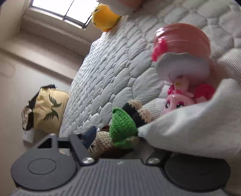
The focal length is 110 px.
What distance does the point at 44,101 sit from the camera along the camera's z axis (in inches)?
37.98

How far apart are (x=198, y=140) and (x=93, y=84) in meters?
0.482

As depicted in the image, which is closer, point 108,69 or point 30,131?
point 108,69

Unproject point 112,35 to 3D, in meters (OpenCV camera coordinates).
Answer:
(-0.046, -0.381, 0.574)

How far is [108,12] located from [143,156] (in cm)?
82.1

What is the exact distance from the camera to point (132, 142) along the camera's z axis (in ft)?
0.396

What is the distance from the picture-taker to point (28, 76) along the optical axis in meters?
1.274

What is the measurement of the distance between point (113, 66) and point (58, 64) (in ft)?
5.748

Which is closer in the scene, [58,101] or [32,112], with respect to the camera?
[32,112]

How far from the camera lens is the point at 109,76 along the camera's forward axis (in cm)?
33.8

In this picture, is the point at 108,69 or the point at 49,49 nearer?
the point at 108,69

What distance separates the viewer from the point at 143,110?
133 mm

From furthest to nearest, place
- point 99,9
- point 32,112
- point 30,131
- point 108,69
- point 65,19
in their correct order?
point 65,19 → point 30,131 → point 32,112 → point 99,9 → point 108,69

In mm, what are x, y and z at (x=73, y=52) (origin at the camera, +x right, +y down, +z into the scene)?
(-958, -980, 1995)

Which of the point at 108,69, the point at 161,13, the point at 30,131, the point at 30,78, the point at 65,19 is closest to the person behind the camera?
the point at 161,13

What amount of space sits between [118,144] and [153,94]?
0.088 metres

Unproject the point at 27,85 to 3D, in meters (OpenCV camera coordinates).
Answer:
(-1.386, -0.233, 1.230)

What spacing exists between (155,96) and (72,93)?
3.492 feet

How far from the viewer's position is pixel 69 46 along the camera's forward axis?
1.863 m

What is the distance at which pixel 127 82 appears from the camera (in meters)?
0.236

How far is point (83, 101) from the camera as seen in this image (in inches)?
19.94

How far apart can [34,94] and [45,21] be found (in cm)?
147.0

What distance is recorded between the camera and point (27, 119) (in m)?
0.818
